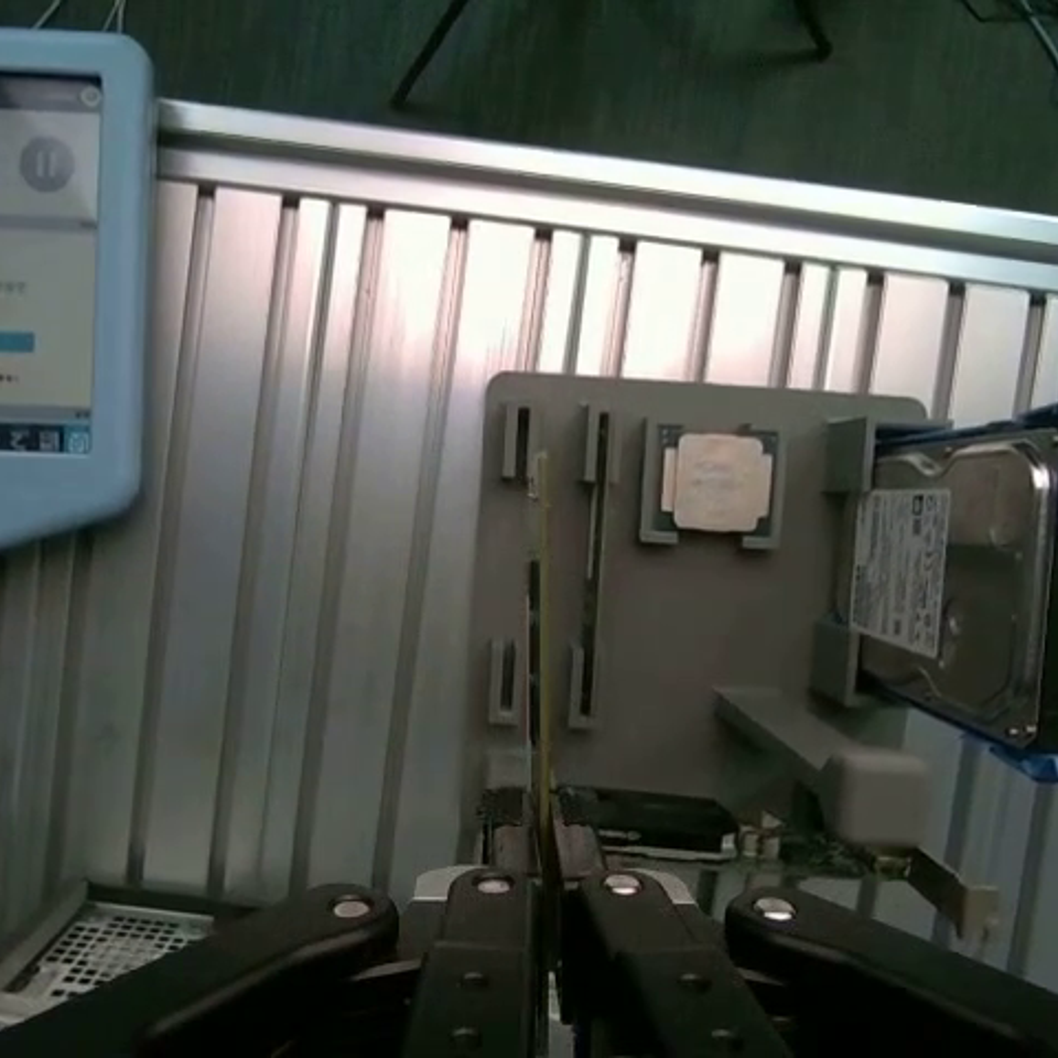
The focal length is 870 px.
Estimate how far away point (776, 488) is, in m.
0.390
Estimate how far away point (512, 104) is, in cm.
117.6
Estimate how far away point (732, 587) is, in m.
0.400
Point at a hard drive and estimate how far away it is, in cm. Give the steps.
Position in the image: (979, 585)
Endpoints: (960, 725), (1007, 424)
Apparent span = sqrt((1007 - 960)^2 + (725 - 424)^2) = 305 px
Actual span: about 10.2 cm
Distance from the camera = focal length * actual span / apparent span = 870 * 10.2 / 305 = 29.1 cm
